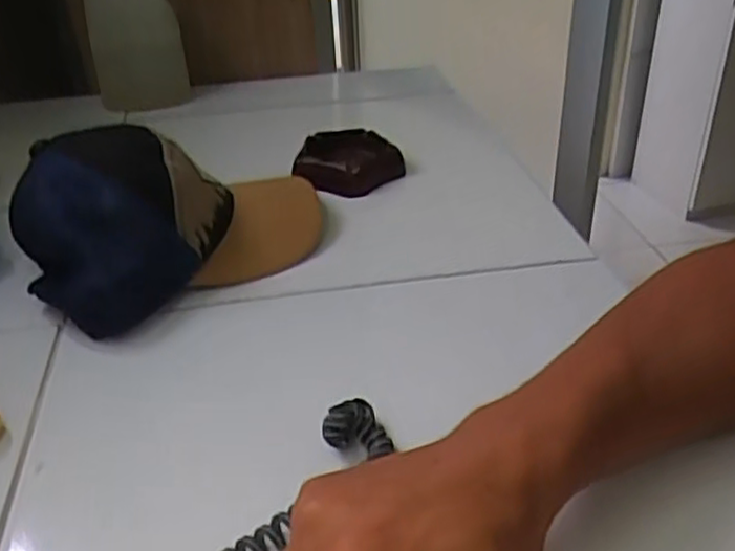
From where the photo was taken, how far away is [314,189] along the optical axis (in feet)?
2.16

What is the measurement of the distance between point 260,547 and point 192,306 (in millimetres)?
220

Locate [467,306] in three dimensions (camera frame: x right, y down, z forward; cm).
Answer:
(7.5, 2.3, 55.9)

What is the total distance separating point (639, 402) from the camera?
342 millimetres

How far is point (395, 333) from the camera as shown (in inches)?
22.22

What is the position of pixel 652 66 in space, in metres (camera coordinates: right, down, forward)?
(0.922, -0.677, 2.406)

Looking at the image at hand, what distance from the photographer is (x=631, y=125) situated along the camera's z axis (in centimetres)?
243.6

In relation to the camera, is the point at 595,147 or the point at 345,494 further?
the point at 595,147

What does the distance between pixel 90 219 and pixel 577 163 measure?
1107 millimetres

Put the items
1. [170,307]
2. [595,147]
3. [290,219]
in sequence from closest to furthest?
[170,307], [290,219], [595,147]

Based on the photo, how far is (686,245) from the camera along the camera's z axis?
2.18m

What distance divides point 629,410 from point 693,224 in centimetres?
207.7

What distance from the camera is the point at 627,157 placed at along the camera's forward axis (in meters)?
2.50

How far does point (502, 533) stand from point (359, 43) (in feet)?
7.79

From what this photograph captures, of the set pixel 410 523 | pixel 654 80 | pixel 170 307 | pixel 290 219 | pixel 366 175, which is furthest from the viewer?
pixel 654 80

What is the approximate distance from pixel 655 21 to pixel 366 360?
2.17 m

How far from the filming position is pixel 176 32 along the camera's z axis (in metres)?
0.92

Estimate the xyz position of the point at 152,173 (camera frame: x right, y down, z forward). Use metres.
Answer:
(-0.153, -0.073, 0.520)

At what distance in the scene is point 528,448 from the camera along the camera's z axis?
30.0cm

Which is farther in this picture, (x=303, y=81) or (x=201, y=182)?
(x=303, y=81)

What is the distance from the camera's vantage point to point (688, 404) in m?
0.36

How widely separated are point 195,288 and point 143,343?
5.4cm
